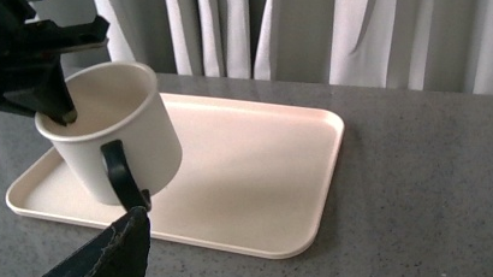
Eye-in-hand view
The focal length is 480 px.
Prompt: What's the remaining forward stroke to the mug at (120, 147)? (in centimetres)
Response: roughly 20.5 centimetres

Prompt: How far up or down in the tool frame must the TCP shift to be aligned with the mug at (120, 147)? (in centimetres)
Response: down: 11.8 centimetres

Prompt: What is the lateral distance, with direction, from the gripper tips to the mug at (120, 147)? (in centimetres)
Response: left: 14.2 centimetres

